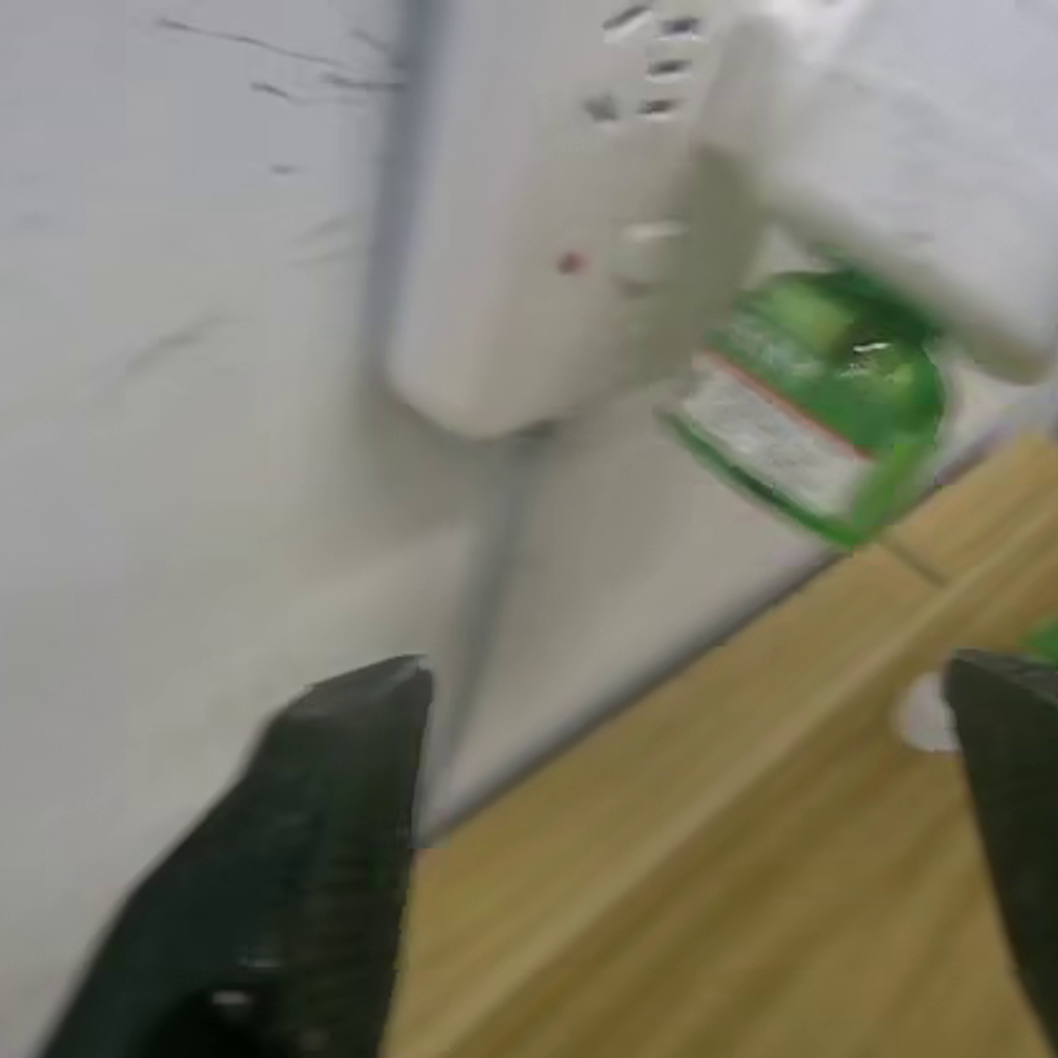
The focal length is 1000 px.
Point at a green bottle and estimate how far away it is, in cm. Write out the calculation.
Position in the image: (816, 402)
Edges: (720, 327), (929, 464)
Size in the image = √((929 - 720)² + (464 - 327)²) = 250 px
True size ≈ 4.3 cm
Depth = focal length · true size / size in the image = 1000 · 4.3 / 250 = 17.2 cm
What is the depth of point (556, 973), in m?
0.306
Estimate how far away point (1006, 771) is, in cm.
8.7
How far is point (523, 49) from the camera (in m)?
0.139
